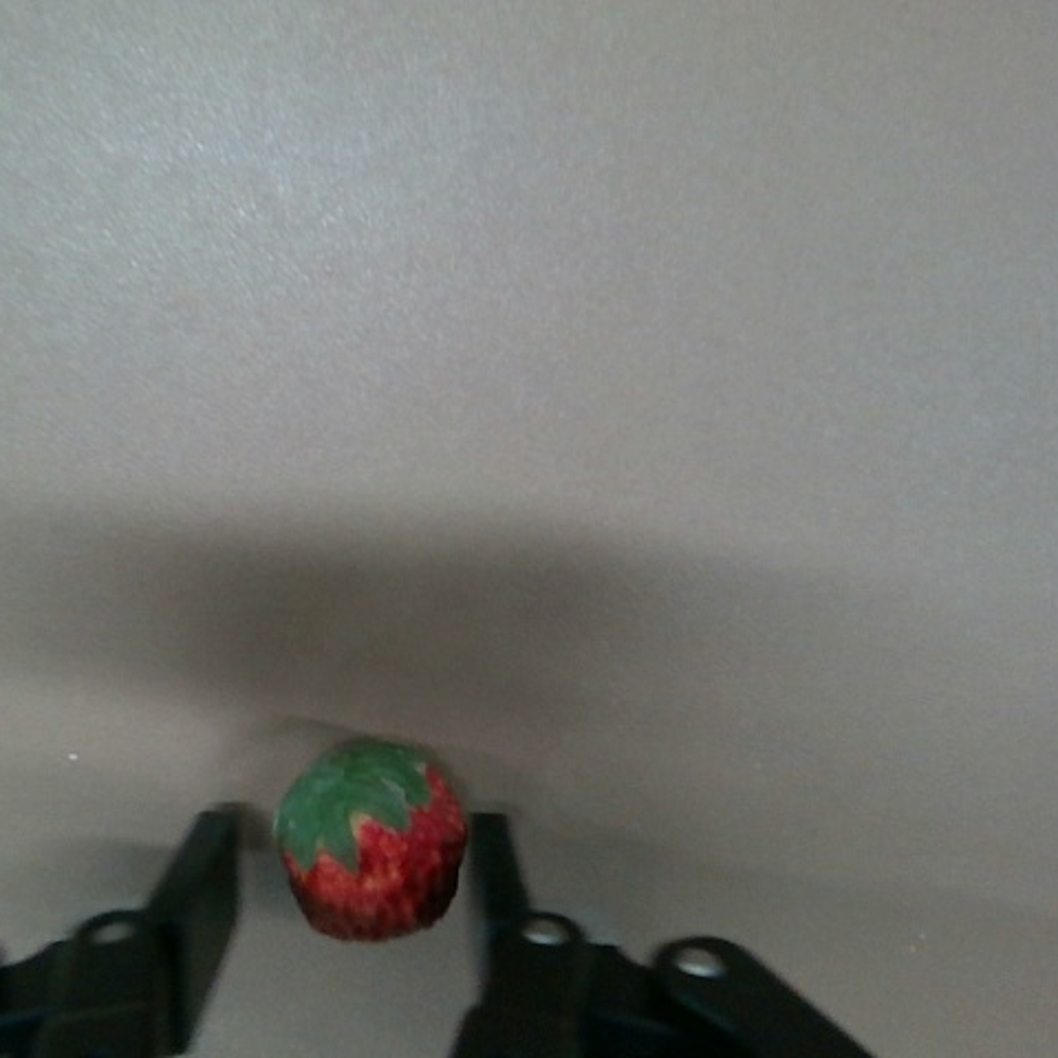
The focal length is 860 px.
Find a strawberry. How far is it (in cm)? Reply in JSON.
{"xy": [353, 794], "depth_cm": 13.6}
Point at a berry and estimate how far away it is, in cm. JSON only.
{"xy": [371, 840], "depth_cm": 13.2}
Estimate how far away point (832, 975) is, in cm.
17.2
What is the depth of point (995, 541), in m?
0.160
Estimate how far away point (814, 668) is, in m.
0.162
